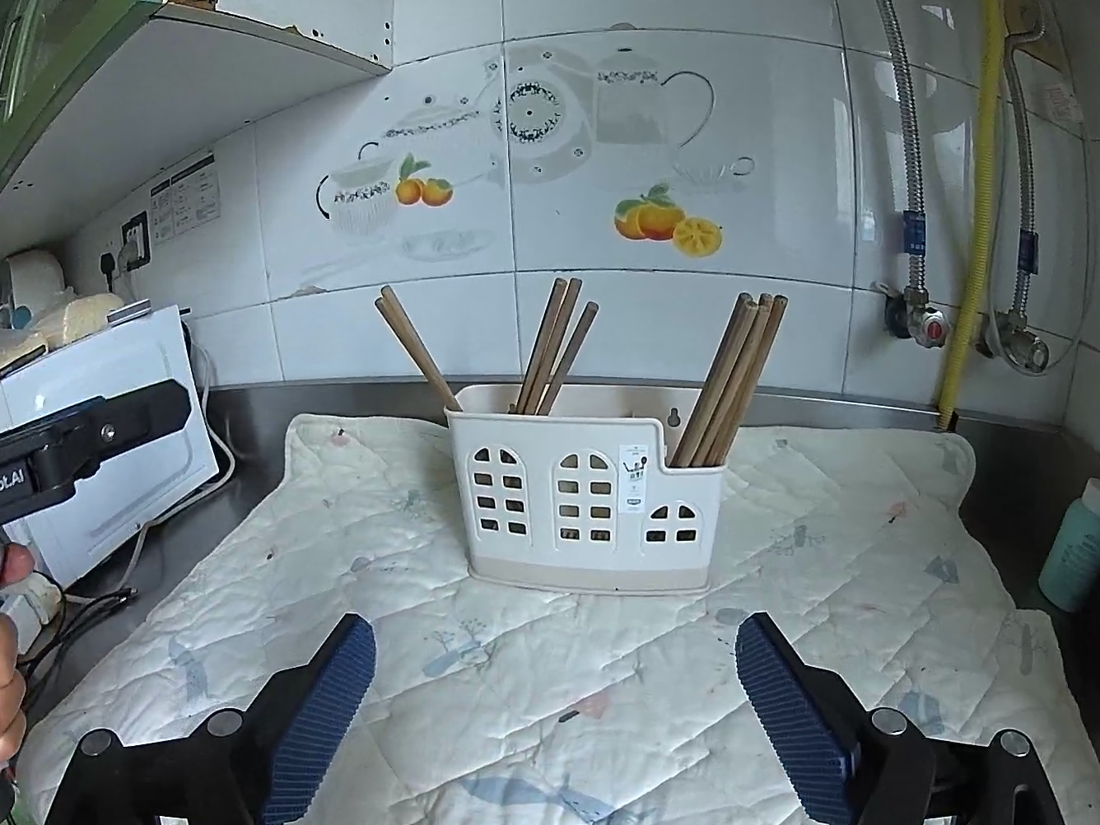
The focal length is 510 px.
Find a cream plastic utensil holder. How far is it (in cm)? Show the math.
Position in the image: (574, 501)
Endpoints: (459, 489), (721, 489)
Span in the image = 721 − 459 = 262 px
True span ≈ 18.7 cm
Distance from the camera = focal length × true span / span in the image = 510 × 18.7 / 262 = 36.4 cm
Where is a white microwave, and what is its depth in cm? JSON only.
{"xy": [134, 486], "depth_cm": 45.4}
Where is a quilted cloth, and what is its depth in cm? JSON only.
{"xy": [555, 794], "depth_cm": 23.2}
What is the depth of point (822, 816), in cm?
6.3
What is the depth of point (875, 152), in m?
0.323
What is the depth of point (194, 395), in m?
0.534
